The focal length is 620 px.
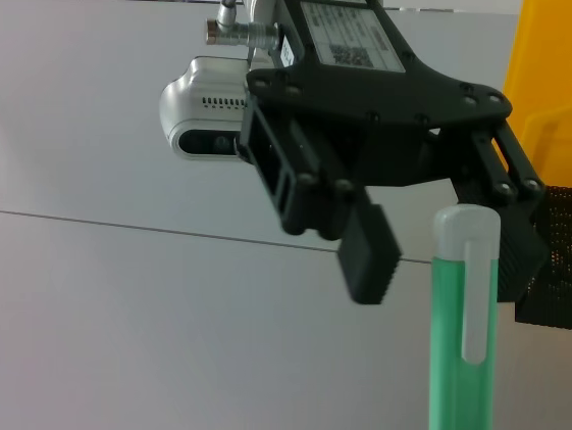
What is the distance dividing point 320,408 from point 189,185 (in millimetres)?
305

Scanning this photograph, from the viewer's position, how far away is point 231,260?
65.1 centimetres

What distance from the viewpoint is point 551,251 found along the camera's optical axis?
395 mm

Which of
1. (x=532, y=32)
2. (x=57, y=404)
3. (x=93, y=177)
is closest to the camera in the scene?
(x=532, y=32)

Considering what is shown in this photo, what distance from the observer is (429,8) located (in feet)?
2.85

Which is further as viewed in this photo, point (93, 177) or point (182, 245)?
point (93, 177)

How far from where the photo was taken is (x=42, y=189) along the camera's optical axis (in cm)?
74.8

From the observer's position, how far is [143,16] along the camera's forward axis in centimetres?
94.0

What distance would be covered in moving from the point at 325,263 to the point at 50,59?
1.771ft

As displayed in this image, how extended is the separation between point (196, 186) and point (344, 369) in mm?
280

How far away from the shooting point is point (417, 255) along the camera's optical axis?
62.8 cm

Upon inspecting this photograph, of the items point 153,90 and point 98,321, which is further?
point 153,90

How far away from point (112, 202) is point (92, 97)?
19.6 cm

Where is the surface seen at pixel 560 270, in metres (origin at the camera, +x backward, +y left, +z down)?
(-0.391, -0.171, 0.034)

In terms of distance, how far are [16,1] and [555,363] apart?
94.2 cm

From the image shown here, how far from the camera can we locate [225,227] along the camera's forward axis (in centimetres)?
67.8

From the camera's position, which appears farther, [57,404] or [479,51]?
[479,51]

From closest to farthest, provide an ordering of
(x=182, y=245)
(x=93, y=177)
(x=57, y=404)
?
1. (x=57, y=404)
2. (x=182, y=245)
3. (x=93, y=177)

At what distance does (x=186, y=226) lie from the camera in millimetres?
686

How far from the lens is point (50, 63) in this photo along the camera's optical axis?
2.945 ft

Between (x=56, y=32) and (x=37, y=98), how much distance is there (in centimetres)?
14.8

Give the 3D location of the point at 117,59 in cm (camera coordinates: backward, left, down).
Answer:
(-88.4, 23.8, -21.9)

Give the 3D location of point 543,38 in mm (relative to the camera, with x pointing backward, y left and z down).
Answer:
(-506, -209, -143)
